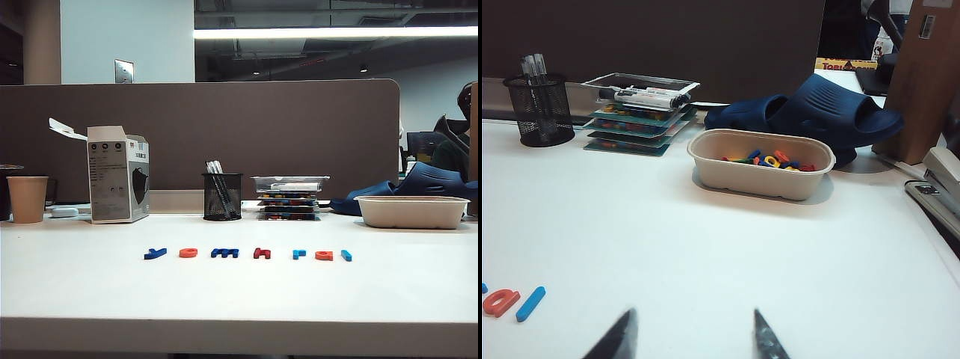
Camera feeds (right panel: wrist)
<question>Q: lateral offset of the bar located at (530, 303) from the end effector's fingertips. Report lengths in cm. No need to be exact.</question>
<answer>left by 15 centimetres</answer>
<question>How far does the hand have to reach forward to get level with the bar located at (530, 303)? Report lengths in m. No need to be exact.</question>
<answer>0.12 metres</answer>
